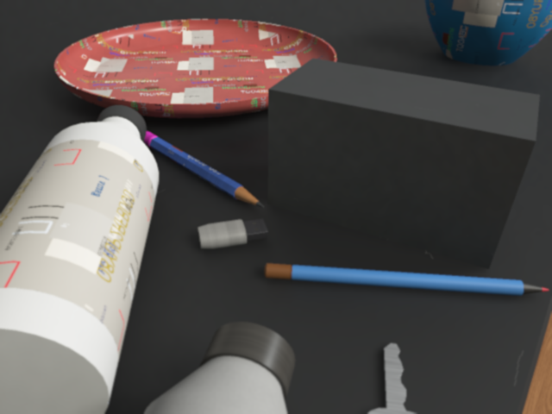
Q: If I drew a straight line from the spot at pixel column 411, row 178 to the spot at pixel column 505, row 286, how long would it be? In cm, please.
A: 6.6
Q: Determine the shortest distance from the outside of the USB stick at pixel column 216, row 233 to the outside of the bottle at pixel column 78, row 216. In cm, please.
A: 2.5
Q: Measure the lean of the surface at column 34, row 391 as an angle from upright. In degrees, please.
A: 0
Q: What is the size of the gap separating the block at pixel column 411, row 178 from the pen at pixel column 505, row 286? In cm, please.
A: 1.3
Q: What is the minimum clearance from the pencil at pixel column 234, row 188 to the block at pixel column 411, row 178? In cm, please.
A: 0.7
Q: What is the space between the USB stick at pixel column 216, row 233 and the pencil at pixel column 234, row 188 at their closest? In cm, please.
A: 1.4
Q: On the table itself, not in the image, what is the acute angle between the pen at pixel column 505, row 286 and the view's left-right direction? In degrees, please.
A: 5
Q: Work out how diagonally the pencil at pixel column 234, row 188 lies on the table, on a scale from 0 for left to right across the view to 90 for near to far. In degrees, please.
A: 45
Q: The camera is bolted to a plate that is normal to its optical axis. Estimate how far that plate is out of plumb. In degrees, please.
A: 35
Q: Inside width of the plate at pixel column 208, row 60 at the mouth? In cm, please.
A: 25.4
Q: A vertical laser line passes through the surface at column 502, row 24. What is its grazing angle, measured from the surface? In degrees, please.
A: 20
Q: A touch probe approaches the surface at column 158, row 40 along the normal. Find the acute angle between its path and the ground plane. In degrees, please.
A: 66
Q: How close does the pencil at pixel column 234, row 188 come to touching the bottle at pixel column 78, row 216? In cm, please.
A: 2.0
